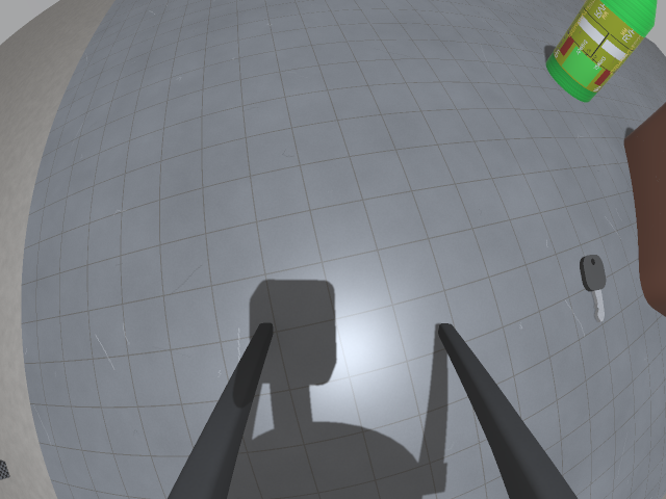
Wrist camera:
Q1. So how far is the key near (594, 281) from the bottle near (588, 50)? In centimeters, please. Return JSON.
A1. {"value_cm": 17.7}

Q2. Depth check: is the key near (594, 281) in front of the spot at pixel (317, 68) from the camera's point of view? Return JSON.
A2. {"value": true}

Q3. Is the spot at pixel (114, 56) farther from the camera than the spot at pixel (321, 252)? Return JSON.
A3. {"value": true}

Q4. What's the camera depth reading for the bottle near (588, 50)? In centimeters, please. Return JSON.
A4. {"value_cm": 13.4}

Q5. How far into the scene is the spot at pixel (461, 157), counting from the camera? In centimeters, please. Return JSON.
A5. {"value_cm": 14.7}

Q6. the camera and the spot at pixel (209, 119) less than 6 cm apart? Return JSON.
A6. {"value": false}

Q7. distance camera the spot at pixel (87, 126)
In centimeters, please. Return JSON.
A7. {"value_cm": 15.1}

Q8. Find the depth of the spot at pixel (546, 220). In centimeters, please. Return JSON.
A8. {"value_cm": 13.9}

